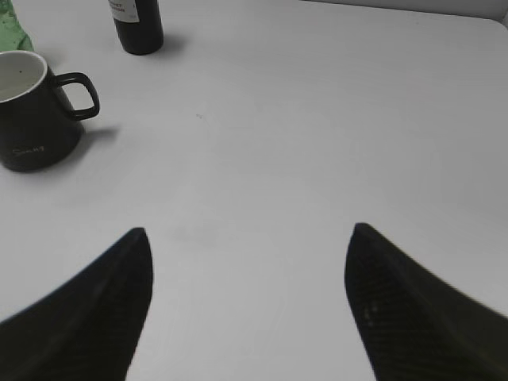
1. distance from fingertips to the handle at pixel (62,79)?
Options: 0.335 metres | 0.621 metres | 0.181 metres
0.335 metres
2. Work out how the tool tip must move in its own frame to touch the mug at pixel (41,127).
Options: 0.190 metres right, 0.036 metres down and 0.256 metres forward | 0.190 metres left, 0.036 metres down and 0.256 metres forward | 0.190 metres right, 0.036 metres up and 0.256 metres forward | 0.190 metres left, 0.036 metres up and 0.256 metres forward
0.190 metres left, 0.036 metres down and 0.256 metres forward
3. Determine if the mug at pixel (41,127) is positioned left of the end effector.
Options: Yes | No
Yes
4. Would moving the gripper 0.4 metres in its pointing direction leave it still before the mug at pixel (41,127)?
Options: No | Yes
No
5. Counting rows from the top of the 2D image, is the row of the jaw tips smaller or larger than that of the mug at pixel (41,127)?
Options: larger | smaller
larger
